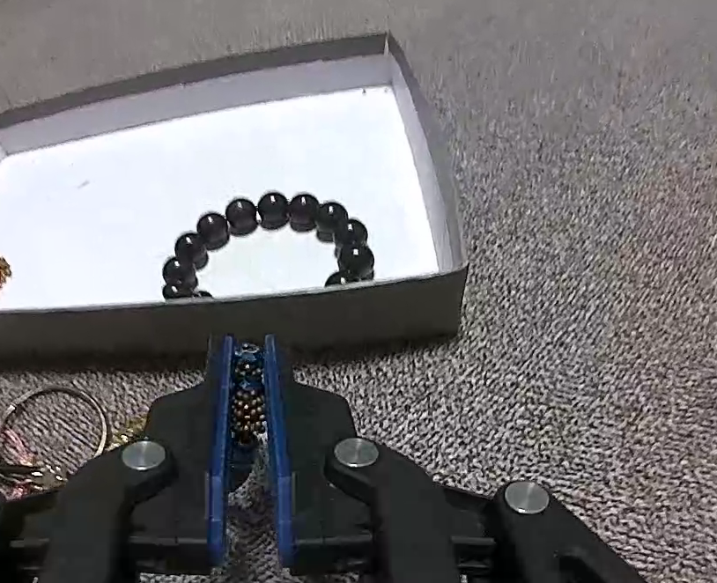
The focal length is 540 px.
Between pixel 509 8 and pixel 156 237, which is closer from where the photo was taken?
pixel 156 237

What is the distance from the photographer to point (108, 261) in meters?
0.237

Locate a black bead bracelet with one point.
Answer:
(276,240)

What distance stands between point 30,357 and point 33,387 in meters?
0.017

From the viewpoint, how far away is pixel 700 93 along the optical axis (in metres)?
0.289

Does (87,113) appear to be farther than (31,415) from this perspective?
Yes

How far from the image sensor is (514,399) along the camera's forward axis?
0.561 ft

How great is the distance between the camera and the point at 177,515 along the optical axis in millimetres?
70

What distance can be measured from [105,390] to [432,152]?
0.536ft

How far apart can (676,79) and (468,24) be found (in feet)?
0.559

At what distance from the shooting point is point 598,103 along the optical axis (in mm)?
290

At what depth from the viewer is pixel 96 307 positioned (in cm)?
17.2

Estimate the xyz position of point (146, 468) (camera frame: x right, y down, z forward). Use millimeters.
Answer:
(-30, 27, 74)

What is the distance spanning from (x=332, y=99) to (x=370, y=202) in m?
0.098

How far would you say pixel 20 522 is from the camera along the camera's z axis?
6.3 cm

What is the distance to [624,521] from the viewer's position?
137 mm

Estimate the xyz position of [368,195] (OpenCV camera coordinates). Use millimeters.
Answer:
(5, -44, 250)

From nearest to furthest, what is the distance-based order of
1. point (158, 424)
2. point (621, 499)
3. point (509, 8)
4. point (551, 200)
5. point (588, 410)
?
point (158, 424) < point (621, 499) < point (588, 410) < point (551, 200) < point (509, 8)
